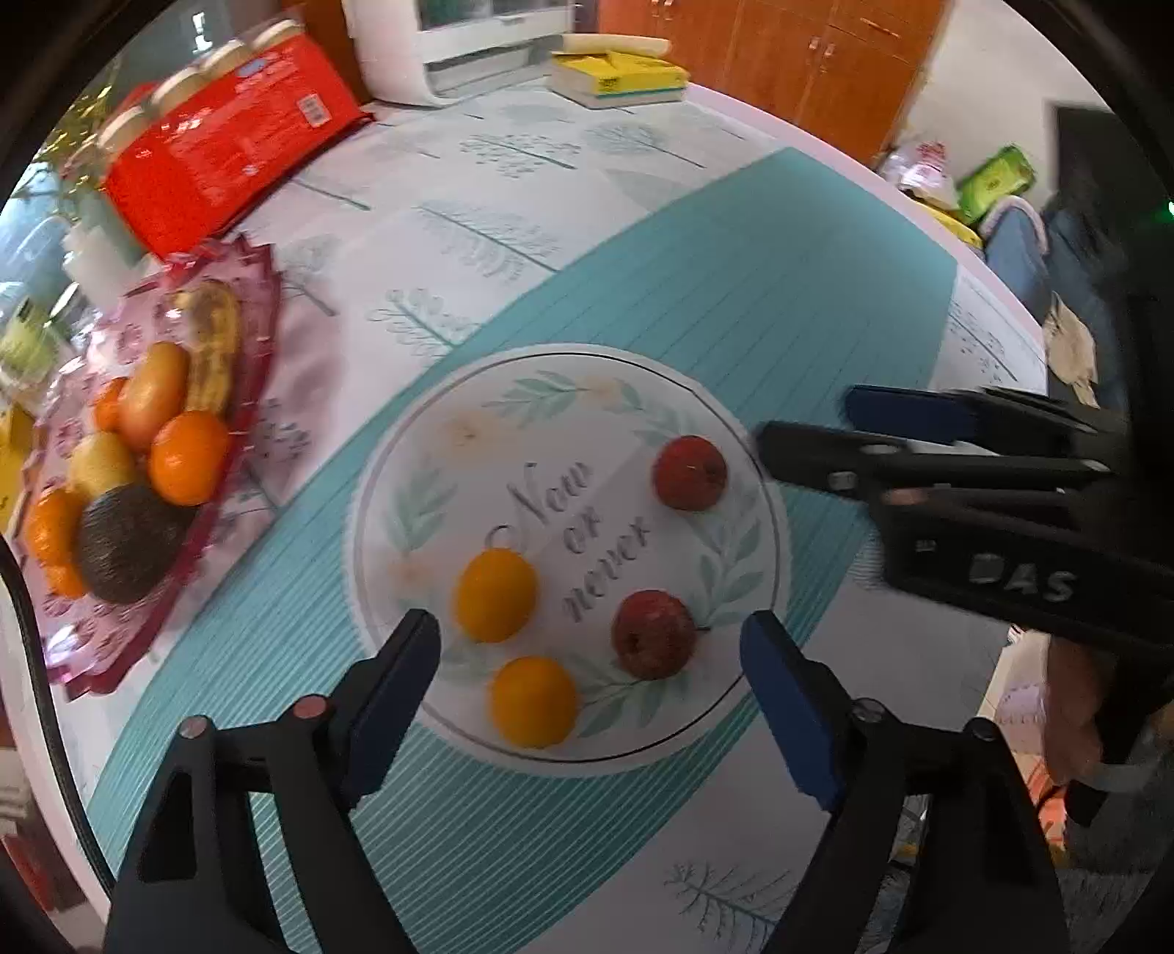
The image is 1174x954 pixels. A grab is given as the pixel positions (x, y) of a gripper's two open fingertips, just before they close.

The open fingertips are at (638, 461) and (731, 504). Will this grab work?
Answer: Yes

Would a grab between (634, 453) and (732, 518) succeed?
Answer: Yes

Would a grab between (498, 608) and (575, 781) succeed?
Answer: No

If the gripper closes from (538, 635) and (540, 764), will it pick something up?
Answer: Yes

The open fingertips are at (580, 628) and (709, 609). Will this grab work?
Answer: Yes

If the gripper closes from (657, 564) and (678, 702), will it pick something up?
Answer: Yes

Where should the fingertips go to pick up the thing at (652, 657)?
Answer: [[632, 571], [665, 701]]

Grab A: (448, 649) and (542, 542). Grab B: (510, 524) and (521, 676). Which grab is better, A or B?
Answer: A

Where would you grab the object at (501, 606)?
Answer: [[440, 593], [563, 605]]

